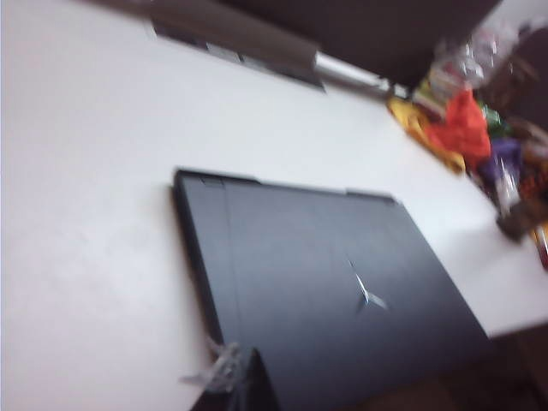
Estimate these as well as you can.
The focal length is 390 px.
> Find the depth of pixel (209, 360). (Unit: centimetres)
31.1cm.
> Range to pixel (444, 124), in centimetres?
94.8cm.
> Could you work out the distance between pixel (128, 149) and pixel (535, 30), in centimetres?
107.9cm.
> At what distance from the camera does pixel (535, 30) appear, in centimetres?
100.1cm.
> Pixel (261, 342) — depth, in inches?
12.7in.
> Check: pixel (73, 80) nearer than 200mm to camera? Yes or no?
No.
